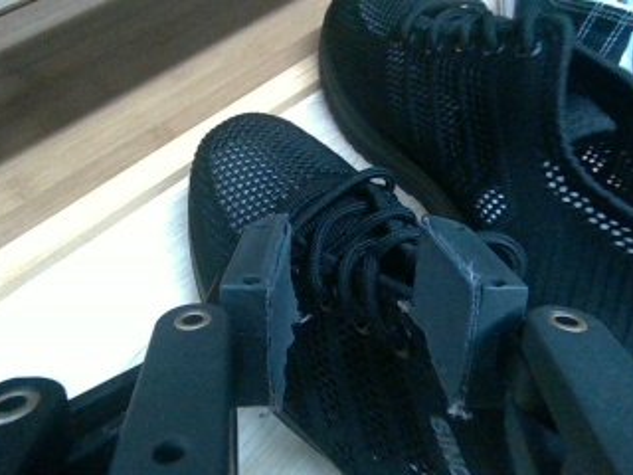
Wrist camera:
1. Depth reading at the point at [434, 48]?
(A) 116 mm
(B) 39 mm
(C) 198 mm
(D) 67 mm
C
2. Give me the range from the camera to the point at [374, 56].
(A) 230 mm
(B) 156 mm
A
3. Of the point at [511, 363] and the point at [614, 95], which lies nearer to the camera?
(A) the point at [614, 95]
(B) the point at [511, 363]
B
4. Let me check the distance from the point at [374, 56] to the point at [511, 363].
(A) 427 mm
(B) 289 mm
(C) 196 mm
C
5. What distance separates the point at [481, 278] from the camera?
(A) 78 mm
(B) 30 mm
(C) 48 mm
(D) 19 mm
A
